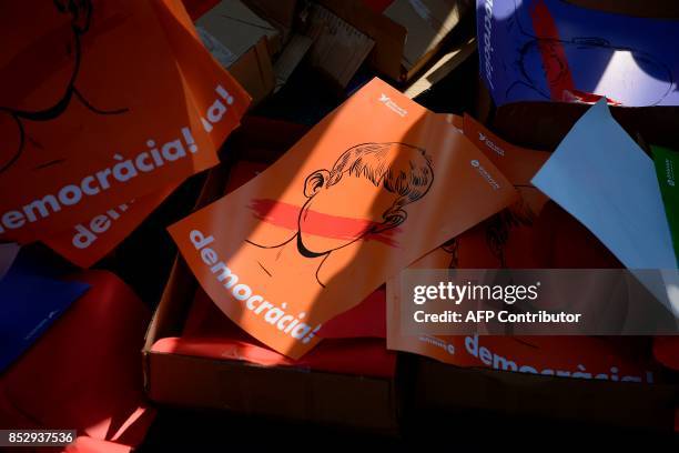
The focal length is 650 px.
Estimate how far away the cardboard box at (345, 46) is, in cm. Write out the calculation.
Endpoints: (310, 17), (368, 55)
Physical span ≈ 15.4 cm
Apparent span = √((368 - 310)² + (55 - 17)²) = 69 px
Depth = focal length · physical span / apparent span = 650 · 15.4 / 69 = 145.1 cm
